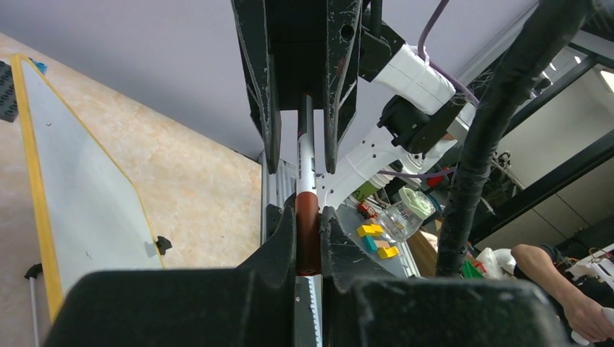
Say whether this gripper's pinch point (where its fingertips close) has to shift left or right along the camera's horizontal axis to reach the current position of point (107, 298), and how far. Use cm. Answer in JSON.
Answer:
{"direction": "left", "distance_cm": 2.2}

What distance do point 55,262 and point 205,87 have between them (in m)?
0.654

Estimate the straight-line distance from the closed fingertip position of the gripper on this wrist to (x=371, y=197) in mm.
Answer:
1058

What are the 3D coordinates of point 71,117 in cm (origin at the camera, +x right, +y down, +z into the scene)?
(-27.1, -6.3, 34.8)

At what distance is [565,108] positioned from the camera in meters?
3.963

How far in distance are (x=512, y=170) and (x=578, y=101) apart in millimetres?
1122

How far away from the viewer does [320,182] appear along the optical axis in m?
0.612

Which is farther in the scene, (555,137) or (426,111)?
(555,137)

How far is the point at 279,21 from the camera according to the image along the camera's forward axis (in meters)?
0.196

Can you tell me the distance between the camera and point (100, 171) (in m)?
0.368

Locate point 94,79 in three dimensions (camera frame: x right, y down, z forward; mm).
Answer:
(-514, -223, 730)

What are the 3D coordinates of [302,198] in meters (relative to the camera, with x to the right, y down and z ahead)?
(-0.005, 0.012, 0.149)

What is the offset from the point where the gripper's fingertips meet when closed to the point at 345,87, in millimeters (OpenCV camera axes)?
(21, -75, 55)

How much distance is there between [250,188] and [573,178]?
4389mm

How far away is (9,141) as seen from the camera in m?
0.464

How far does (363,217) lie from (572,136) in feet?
13.904

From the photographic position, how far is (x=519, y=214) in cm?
403.7

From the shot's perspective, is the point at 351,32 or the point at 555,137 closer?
the point at 351,32

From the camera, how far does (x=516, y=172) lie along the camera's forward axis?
13.684ft

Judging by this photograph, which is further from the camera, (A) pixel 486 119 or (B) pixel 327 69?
(B) pixel 327 69

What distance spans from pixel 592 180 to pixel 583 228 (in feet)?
1.945

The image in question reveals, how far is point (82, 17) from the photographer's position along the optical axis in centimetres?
65.0

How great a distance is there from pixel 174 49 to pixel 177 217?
1.315 ft

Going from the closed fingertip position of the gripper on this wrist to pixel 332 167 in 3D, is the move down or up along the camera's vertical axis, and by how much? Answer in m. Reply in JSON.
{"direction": "up", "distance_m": 0.023}

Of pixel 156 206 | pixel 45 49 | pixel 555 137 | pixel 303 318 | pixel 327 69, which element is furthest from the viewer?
pixel 555 137

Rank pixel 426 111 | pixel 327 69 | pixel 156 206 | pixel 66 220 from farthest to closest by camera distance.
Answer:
pixel 156 206
pixel 426 111
pixel 66 220
pixel 327 69

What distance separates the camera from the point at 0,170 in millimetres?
429
